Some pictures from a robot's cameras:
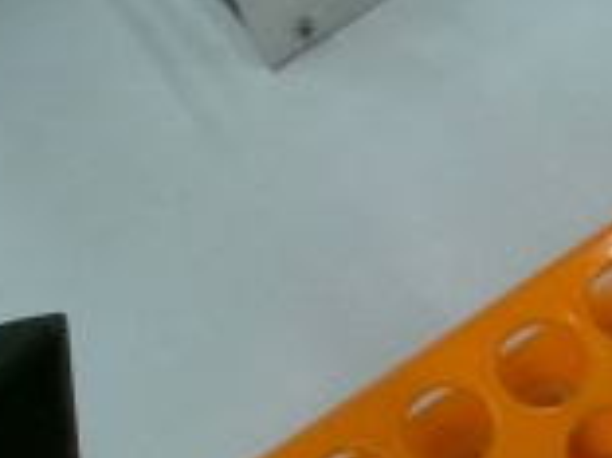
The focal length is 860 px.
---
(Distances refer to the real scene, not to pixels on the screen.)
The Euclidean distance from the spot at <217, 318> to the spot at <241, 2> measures 9.9cm.
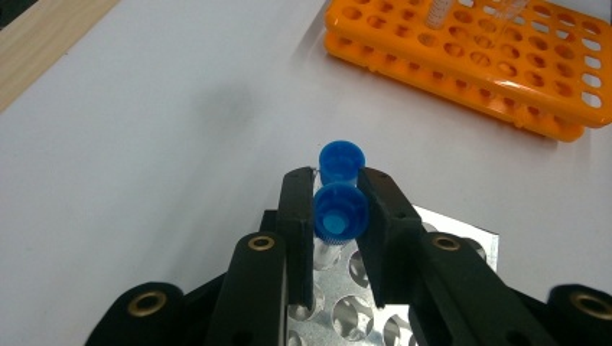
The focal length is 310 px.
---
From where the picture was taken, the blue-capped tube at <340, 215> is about 9.1cm away.
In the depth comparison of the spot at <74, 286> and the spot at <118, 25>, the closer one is the spot at <74, 286>.
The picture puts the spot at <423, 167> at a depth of 26.0cm.
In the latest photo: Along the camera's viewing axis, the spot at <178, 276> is 21.0cm out.
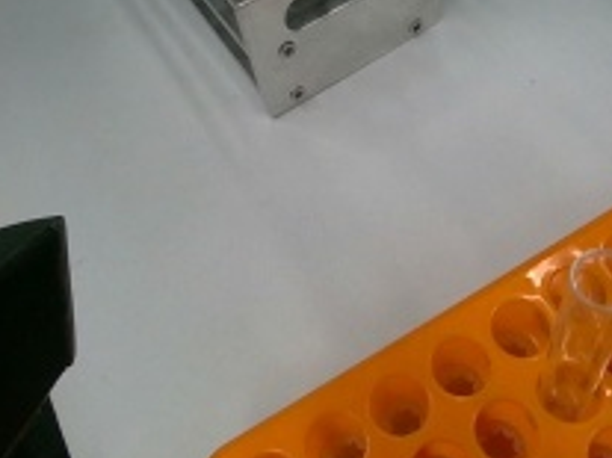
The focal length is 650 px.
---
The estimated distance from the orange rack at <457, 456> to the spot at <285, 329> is 9.5cm.
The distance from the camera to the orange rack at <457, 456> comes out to 19.1cm.
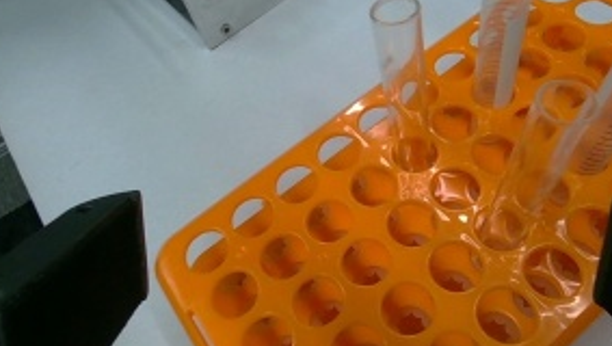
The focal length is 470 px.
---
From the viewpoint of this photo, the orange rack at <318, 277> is 17.2cm away.
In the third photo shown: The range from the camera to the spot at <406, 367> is 20.2cm.
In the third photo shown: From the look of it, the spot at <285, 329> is 26.6cm from the camera.
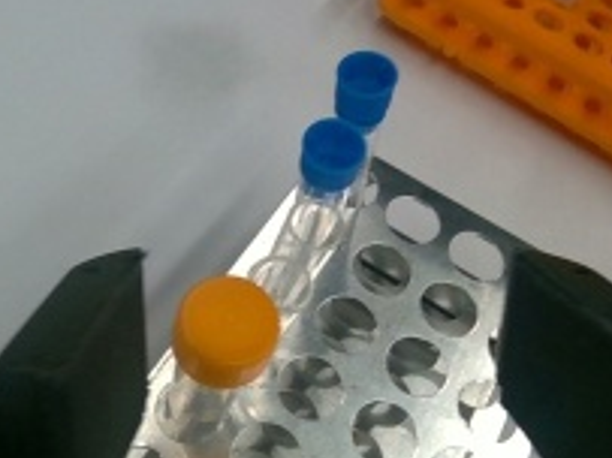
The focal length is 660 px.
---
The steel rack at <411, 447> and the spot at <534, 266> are 9.9cm apart.
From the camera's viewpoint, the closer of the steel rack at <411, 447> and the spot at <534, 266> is the spot at <534, 266>.
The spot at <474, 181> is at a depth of 33.6cm.
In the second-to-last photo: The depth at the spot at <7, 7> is 39.9cm.
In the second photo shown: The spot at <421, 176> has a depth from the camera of 25.7cm.
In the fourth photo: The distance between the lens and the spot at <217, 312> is 17.2cm.
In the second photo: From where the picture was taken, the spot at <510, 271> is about 22.9cm away.
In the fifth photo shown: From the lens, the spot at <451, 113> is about 35.8cm away.
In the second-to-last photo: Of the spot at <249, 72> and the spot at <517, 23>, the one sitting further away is the spot at <249, 72>.
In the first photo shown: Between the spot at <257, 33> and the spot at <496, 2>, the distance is 8.0cm.
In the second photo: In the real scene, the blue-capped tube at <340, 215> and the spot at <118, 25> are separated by 32.4cm, point to point.
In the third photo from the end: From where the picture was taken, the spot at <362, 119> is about 30.7cm away.
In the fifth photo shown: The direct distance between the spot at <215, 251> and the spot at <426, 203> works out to 9.9cm.
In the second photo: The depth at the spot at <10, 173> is 23.0cm.
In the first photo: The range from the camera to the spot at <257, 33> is 28.0cm.
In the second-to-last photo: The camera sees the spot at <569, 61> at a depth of 19.6cm.
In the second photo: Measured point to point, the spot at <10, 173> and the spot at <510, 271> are 37.6cm apart.
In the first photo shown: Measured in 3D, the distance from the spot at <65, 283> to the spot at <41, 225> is 2.6cm.
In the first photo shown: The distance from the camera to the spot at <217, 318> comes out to 24.8cm.
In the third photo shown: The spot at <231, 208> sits 29.7cm from the camera.
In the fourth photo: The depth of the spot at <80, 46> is 35.3cm.
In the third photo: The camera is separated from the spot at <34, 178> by 32.4cm.
